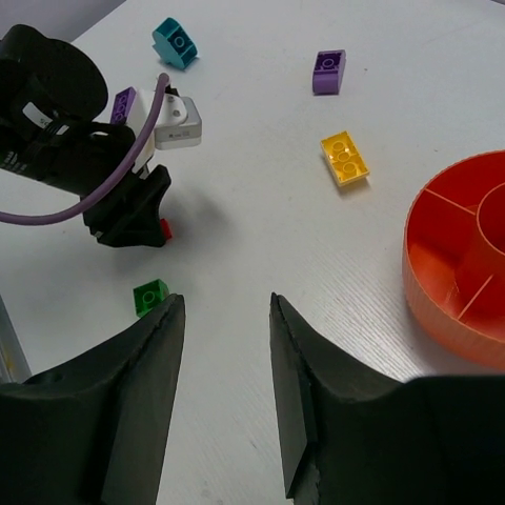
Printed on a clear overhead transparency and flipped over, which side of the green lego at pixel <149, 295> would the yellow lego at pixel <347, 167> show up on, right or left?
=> Left.
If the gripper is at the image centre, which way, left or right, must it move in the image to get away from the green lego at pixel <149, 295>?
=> Right.
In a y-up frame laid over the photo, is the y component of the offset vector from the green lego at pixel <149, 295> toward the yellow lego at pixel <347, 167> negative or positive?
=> Positive.
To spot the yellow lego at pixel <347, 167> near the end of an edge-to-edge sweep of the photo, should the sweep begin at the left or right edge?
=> Left.
